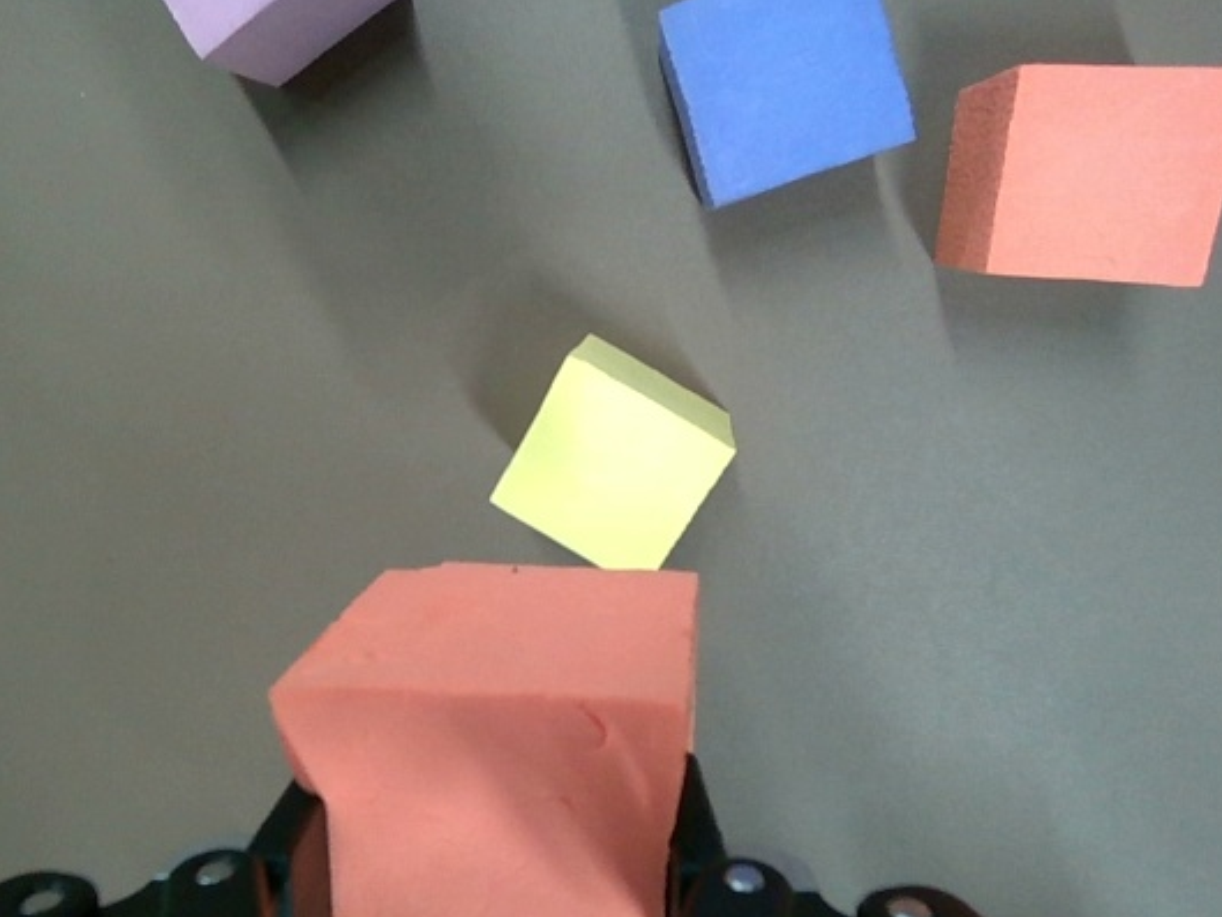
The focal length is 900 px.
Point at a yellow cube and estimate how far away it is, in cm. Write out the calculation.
Location: (611, 474)
Edge pixels: (536, 415), (697, 509)
Size in the image = √((697 - 536)² + (509 - 415)²) = 186 px
True size ≈ 6.3 cm
Depth = focal length × true size / size in the image = 900 × 6.3 / 186 = 30.5 cm
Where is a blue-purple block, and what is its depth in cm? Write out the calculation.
Location: (779, 65)
Edge pixels: (677, 106), (891, 33)
Size in the image = √((891 - 677)² + (106 - 33)²) = 226 px
True size ≈ 6.3 cm
Depth = focal length × true size / size in the image = 900 × 6.3 / 226 = 25.1 cm
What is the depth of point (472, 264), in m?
0.35
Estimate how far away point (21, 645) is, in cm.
42.7
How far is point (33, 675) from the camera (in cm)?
43.2
